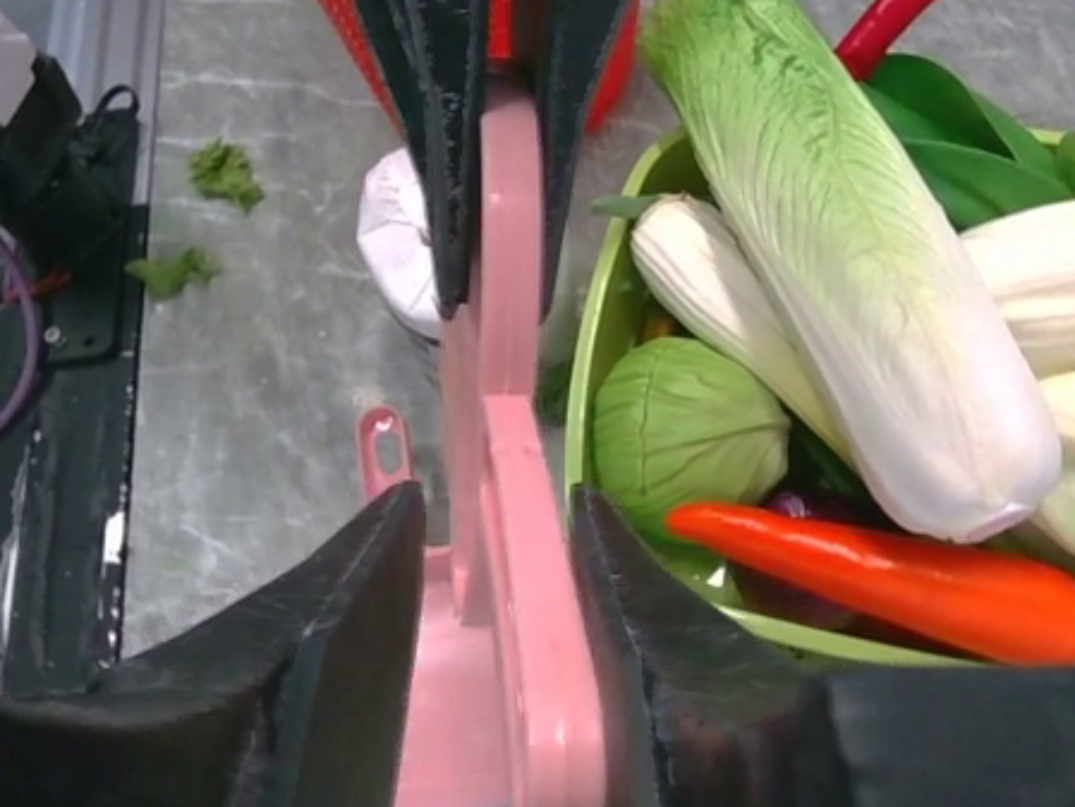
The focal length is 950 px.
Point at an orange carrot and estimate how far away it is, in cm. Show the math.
Location: (1011, 609)
Opposite edges: (877, 616), (897, 534)
Size in pixels = √((897 − 877)² + (616 − 534)²) = 84 px
Physical size ≈ 3.4 cm
Distance from the camera = focal length × physical size ÷ size in pixels = 950 × 3.4 ÷ 84 = 38.5 cm
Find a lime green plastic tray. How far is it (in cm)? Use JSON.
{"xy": [664, 171], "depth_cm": 50.8}
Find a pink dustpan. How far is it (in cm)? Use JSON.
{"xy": [503, 597], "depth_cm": 12.4}
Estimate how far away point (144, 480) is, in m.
0.551
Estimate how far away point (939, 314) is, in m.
0.360
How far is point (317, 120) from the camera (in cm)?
65.1
